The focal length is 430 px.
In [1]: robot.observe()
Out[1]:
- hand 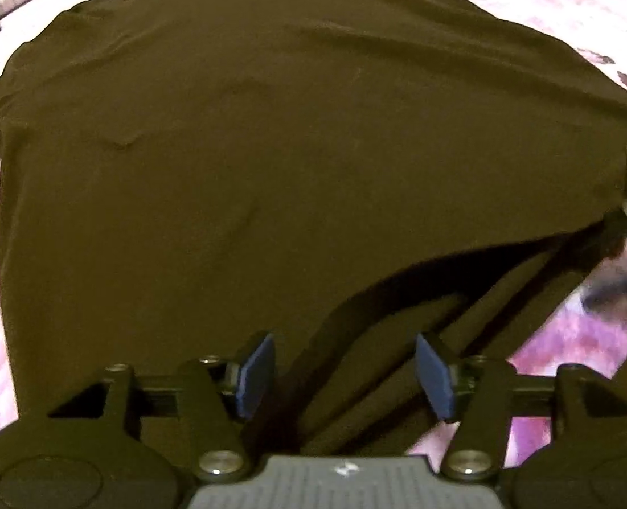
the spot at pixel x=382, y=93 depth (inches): 12
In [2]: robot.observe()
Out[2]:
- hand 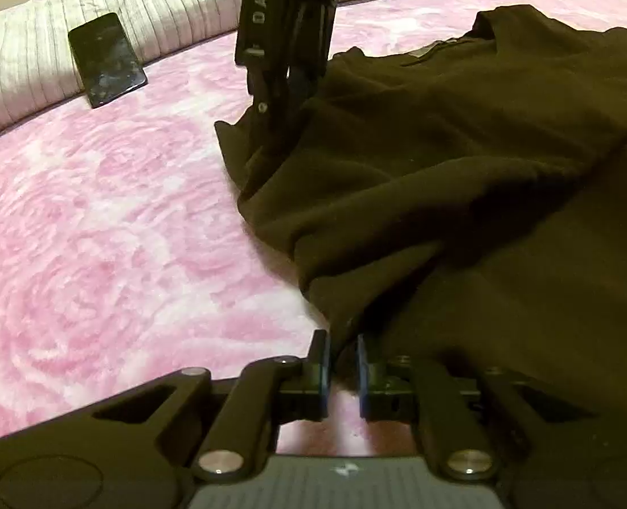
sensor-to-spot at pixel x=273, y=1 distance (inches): 6
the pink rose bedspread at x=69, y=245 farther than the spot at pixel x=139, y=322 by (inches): 2
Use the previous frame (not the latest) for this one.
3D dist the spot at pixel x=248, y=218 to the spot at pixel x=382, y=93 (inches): 6
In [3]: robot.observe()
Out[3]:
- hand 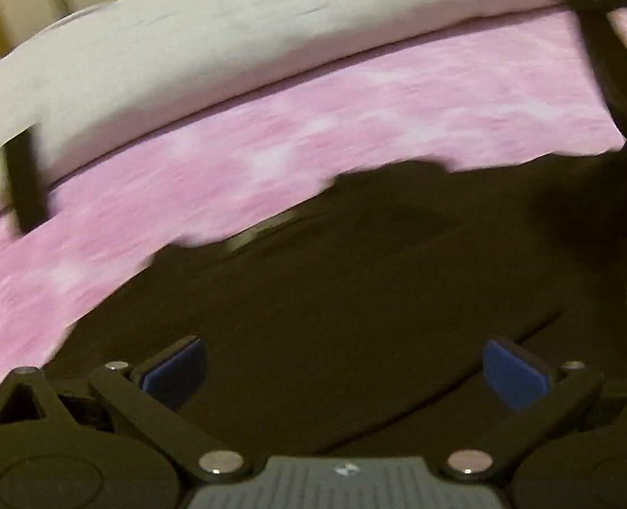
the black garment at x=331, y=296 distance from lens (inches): 12
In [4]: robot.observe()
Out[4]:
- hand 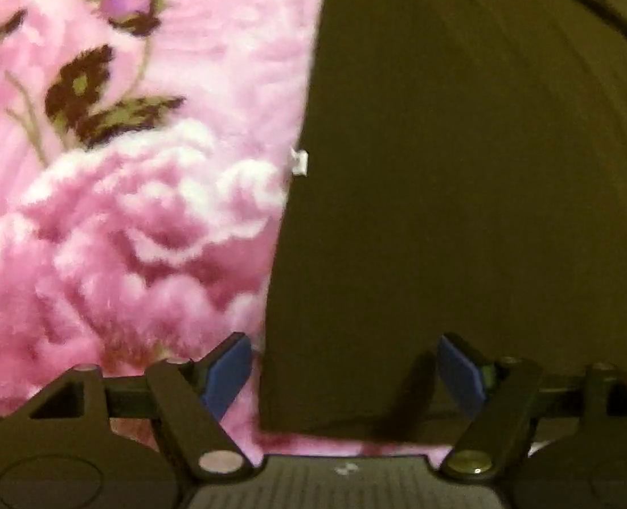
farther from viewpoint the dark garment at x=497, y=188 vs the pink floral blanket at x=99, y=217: dark garment
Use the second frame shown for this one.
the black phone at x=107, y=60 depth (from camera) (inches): 18
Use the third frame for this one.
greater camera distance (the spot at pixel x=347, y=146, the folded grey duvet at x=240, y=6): folded grey duvet at x=240, y=6
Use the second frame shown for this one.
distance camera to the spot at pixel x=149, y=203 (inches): 11
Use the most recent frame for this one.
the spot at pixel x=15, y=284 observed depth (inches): 5
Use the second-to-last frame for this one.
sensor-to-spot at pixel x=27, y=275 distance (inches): 16
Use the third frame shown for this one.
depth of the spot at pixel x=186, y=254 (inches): 14
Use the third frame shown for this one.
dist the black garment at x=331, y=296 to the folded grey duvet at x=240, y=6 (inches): 18
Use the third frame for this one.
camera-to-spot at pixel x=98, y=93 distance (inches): 20
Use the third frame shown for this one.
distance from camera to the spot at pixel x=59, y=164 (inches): 20
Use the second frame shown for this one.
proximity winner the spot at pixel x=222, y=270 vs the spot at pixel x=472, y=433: spot at pixel x=472, y=433
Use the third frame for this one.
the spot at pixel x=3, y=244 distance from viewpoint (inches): 18
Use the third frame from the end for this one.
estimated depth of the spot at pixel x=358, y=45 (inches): 16
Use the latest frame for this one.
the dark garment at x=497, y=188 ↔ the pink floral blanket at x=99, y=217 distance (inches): 8
